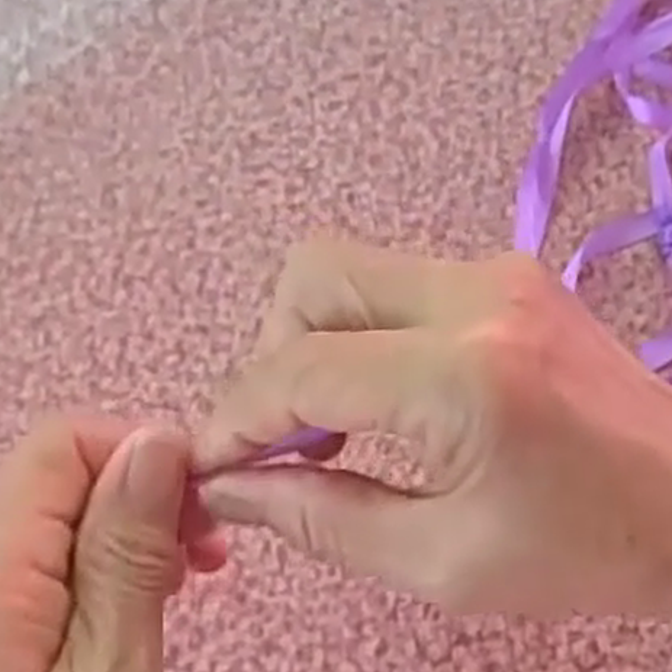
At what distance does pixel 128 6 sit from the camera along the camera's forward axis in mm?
488

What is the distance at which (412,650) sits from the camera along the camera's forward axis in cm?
36.7

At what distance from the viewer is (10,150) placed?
46.7 centimetres

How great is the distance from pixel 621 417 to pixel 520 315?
0.033 meters

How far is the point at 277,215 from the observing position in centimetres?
43.6

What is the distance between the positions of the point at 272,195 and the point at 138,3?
0.117m

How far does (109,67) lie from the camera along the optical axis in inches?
18.72

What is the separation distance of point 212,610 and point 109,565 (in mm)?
118

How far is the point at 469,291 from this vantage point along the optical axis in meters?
0.257

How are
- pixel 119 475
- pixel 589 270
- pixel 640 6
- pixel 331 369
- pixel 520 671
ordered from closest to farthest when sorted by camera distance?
pixel 331 369, pixel 119 475, pixel 520 671, pixel 589 270, pixel 640 6

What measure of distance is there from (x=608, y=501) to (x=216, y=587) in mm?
175

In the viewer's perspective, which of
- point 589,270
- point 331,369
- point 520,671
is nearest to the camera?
point 331,369

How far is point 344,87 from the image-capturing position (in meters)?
0.456

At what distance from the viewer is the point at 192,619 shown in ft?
1.254

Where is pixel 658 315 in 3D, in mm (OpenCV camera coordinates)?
(116, -7, 399)

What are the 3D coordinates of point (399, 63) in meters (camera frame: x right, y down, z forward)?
(0.026, -0.113, 0.458)

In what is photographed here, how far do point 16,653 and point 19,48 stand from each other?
12.00 inches

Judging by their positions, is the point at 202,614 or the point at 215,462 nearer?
the point at 215,462

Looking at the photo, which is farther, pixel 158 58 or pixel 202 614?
pixel 158 58

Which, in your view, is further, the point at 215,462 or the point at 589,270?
the point at 589,270

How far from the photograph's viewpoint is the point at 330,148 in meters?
0.446

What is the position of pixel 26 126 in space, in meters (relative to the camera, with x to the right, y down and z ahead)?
(-0.126, -0.086, 0.471)

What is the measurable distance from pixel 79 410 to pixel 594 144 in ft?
0.713
